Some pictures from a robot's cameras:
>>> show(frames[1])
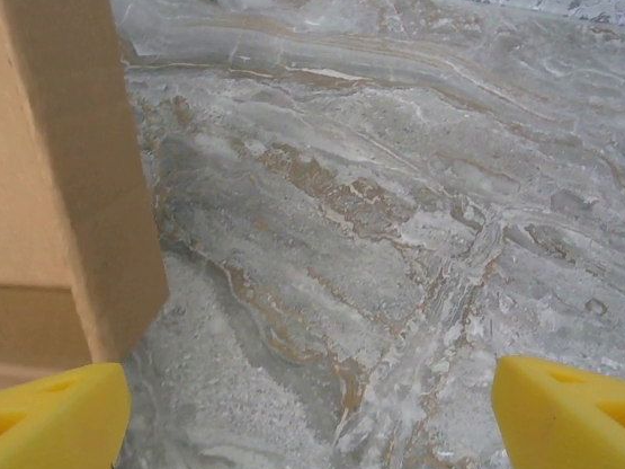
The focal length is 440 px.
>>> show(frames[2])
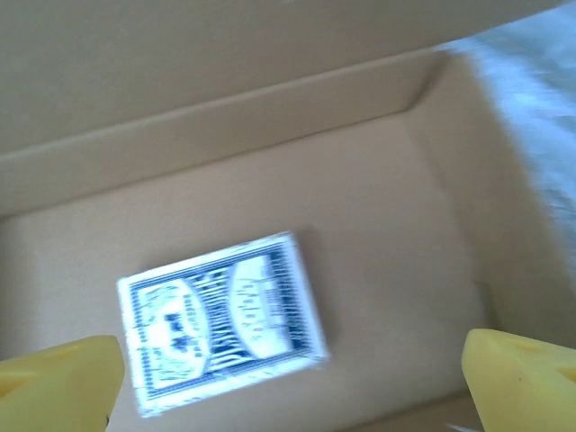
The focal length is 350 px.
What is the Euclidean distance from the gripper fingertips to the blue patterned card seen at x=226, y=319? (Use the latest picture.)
about 0.083 meters
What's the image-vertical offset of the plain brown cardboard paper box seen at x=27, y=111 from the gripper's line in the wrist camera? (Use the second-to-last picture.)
up by 0.044 meters
